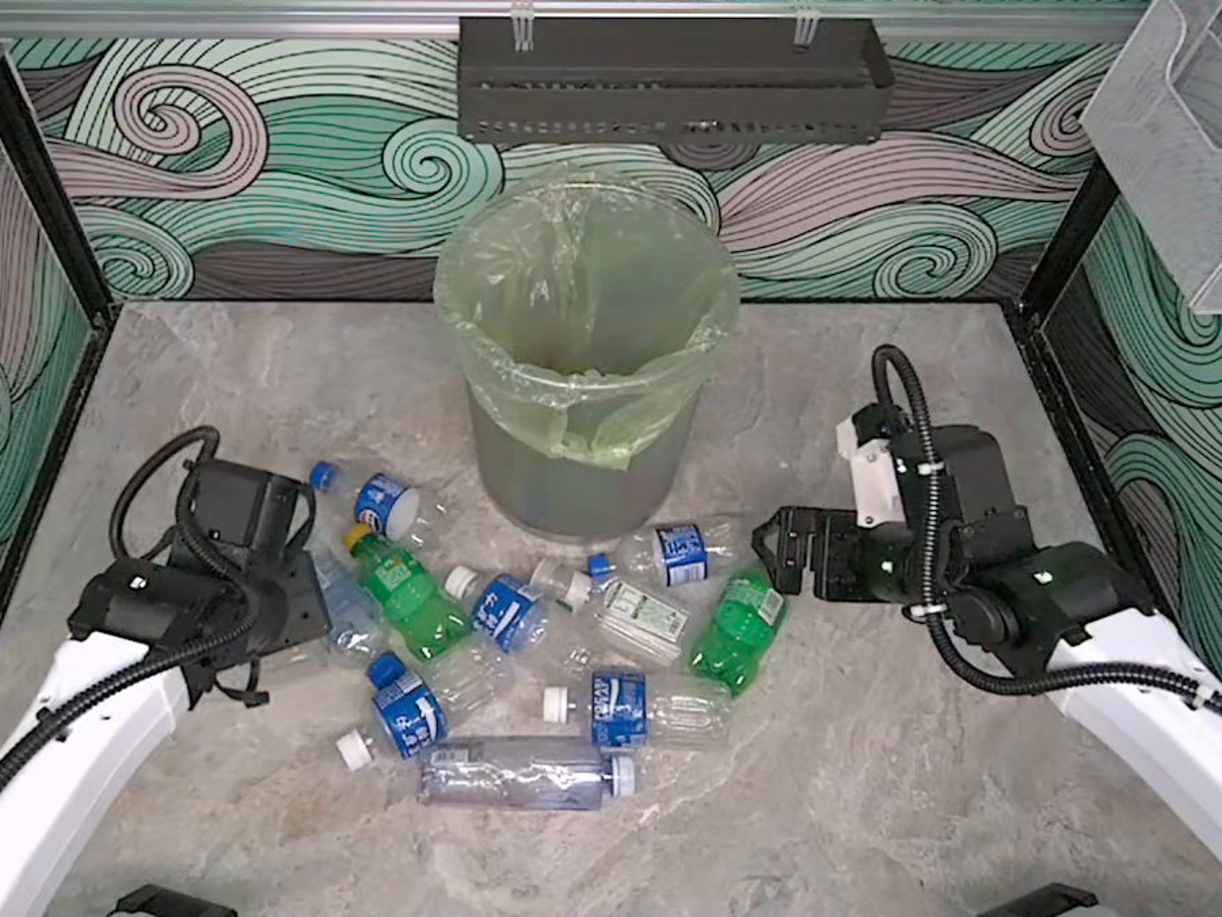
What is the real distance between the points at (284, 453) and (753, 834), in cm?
61.0
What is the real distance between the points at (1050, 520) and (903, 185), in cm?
40.4
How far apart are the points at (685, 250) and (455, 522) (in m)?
0.367
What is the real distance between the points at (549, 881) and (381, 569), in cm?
30.6
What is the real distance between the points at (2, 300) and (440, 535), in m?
0.538
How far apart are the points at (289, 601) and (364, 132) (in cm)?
57.3
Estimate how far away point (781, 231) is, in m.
1.203
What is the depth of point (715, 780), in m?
0.860
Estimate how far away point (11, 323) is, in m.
1.084
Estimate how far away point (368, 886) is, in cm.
80.7
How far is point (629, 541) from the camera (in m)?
0.977
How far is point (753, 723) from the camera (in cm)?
89.6
